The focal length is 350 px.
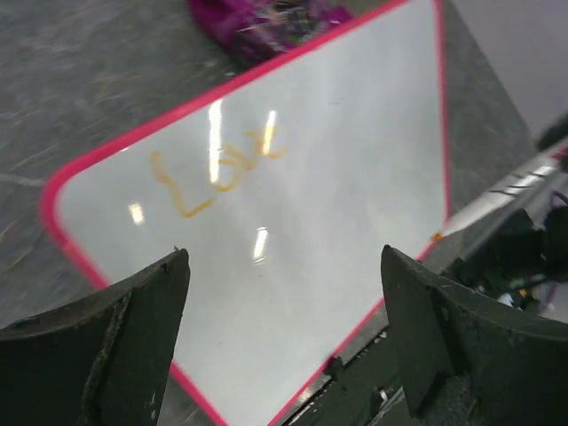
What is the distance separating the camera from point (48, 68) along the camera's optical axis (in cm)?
33.0

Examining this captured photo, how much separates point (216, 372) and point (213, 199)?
0.430 ft

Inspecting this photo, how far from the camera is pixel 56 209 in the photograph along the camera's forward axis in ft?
0.528

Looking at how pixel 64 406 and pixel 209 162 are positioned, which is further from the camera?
pixel 209 162

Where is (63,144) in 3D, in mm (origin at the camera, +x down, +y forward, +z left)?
(-65, 320, 210)

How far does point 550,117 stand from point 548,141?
1.978 ft

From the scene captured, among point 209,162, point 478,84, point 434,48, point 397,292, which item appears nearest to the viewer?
point 397,292

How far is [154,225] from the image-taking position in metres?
0.194

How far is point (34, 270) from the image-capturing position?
28.7cm

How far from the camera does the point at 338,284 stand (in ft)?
1.046

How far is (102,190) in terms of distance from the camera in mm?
171

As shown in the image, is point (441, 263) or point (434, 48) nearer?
point (434, 48)

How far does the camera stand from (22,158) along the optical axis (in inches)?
11.96

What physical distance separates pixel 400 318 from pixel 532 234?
447mm

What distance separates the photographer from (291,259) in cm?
27.0

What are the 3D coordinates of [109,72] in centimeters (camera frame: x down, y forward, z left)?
(-14.5, 35.3, 18.4)

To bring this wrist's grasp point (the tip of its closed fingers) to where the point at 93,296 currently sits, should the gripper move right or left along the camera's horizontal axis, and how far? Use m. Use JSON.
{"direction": "left", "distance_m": 0.052}

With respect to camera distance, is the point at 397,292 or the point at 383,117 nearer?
the point at 397,292

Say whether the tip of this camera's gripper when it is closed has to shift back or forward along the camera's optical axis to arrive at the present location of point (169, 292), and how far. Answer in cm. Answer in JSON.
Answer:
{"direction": "back", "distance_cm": 2.5}

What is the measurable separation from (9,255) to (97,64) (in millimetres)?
201

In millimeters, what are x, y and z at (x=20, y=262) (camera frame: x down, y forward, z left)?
(40, 285, 222)

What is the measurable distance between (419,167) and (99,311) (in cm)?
34.8

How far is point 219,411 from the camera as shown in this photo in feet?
0.866

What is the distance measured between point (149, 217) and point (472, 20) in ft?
2.373

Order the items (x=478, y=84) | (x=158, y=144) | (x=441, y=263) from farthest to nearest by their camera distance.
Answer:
(x=478, y=84) > (x=441, y=263) > (x=158, y=144)

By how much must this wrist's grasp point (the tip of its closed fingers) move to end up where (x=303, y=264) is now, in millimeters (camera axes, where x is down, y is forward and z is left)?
(21, 131, -13)

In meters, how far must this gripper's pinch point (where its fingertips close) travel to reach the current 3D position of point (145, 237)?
0.089
